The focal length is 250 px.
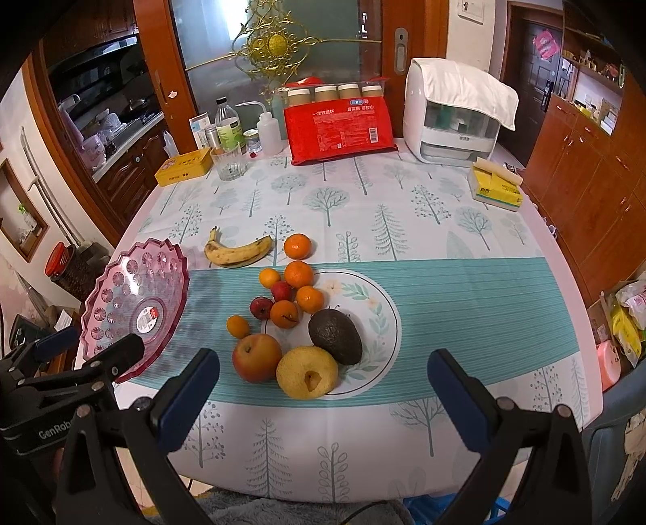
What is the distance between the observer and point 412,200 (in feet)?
1.65

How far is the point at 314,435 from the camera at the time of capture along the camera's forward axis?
0.27 metres

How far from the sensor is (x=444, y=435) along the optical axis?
0.25 meters

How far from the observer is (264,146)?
24.89 inches

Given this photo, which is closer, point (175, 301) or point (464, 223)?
point (175, 301)

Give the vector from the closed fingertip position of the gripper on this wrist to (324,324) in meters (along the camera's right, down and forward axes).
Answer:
(-0.001, 0.022, 0.179)

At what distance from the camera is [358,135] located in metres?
0.56

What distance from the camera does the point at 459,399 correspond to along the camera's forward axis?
0.263ft

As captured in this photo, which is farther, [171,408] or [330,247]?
[330,247]

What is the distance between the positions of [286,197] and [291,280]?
246 millimetres

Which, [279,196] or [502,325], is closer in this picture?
[502,325]

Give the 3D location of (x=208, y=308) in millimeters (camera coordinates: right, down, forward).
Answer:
(-195, 52, 382)

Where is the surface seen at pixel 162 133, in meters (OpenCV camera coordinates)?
(-1.270, -1.142, 1.389)

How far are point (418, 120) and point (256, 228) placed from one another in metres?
0.48

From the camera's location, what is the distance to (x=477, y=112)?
17.11 inches

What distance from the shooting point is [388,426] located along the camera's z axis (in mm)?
270

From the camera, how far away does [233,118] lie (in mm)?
578

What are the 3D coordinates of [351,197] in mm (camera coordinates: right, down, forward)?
(60, -174, 514)

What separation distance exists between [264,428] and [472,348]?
32.1cm

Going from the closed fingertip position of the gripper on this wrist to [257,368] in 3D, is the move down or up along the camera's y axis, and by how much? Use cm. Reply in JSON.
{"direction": "down", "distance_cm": 7.3}

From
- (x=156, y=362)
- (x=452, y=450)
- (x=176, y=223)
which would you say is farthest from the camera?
(x=176, y=223)

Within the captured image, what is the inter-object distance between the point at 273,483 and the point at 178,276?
35.4 cm

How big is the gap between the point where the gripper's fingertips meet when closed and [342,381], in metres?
0.21

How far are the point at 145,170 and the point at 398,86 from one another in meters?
1.67

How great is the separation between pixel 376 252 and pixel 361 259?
3.2cm

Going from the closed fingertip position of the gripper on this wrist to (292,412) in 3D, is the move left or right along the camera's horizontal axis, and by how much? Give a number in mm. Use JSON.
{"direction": "left", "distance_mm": 42}

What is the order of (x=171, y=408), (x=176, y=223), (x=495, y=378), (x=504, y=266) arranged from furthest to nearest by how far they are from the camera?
1. (x=176, y=223)
2. (x=504, y=266)
3. (x=495, y=378)
4. (x=171, y=408)
